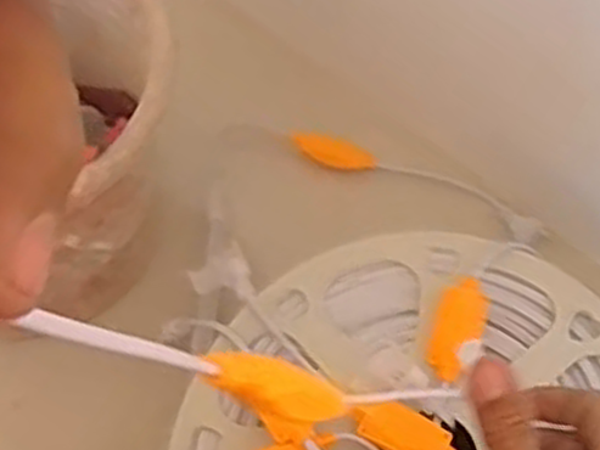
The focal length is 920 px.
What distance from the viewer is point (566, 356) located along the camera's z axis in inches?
21.71

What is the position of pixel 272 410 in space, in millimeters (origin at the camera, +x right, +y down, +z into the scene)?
(-7, 54, 270)

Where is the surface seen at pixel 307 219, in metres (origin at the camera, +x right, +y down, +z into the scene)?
(0.009, -0.003, 0.747)

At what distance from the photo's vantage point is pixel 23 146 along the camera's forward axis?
13.1cm

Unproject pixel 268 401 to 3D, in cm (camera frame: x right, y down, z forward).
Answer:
(-0.8, 5.1, 26.9)

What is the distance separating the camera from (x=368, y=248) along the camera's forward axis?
1.950ft

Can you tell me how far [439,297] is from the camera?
57.4 cm

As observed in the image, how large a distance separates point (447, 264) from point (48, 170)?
18.38 inches

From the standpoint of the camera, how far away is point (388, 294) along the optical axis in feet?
1.91

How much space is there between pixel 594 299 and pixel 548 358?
0.05 meters

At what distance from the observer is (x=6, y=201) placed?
0.13 metres

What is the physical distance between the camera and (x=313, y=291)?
1.934 feet

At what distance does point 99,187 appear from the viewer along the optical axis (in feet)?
1.76

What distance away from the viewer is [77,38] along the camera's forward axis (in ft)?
2.29
